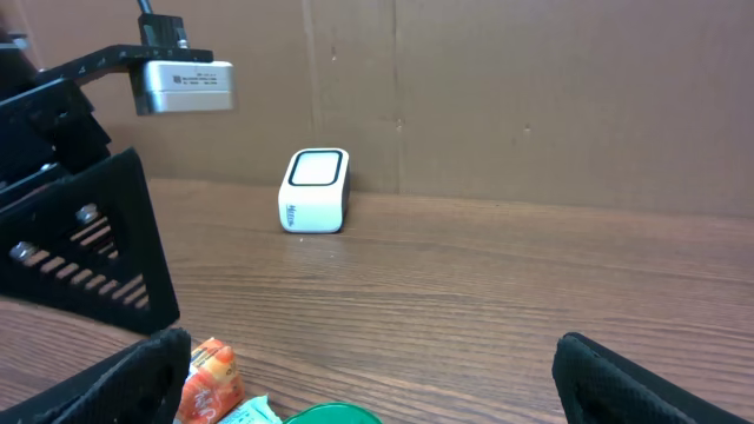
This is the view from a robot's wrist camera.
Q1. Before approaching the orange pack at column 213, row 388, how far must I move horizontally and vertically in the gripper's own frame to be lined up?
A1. The gripper should go 11.5 centimetres to the left and 15.6 centimetres down.

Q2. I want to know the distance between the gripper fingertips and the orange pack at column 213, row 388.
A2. It measures 22.8 centimetres.

